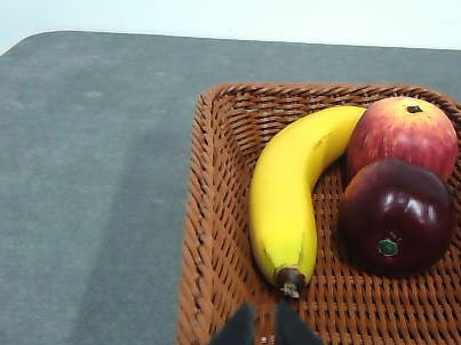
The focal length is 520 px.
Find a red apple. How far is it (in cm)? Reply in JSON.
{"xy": [407, 129], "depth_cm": 31.9}
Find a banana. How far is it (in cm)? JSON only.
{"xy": [283, 232], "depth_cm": 26.7}
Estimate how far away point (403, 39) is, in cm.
71.7
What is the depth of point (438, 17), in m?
0.70
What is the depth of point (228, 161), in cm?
34.0
